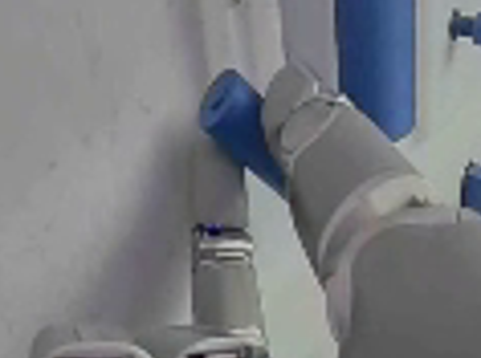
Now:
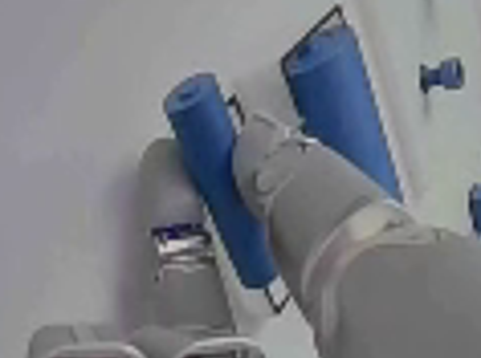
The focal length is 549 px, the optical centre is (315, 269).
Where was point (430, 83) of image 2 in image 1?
[459, 31]
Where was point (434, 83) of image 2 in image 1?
[463, 32]
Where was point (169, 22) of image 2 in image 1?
out of view
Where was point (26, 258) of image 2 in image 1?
out of view
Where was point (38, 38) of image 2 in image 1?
out of view
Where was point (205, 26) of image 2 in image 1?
out of view
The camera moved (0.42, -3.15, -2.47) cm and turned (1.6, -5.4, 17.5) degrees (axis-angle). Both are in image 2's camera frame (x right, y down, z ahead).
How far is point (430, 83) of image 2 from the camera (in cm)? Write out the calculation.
Same point in image 1: (459, 31)
Lens distortion: too large to triangulate
Depth ≈ 28.8 cm
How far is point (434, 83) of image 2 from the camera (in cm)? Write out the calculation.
Same point in image 1: (463, 32)
Lens distortion: too large to triangulate
Depth ≈ 28.9 cm
